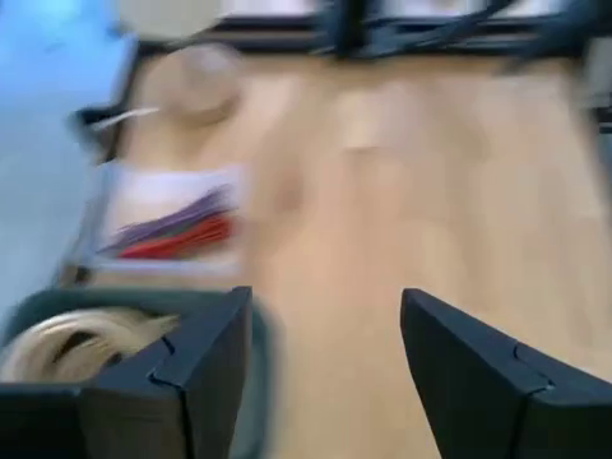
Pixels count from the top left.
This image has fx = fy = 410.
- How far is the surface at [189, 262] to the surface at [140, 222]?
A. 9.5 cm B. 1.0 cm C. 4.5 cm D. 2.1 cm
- A
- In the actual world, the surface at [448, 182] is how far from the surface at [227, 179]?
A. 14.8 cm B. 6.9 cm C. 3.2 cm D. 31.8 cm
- D
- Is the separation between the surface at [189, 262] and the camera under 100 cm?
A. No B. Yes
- B
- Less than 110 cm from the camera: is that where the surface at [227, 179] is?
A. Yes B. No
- A
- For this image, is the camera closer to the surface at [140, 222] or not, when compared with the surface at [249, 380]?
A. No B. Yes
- A
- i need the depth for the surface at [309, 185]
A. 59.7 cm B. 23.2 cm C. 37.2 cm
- A
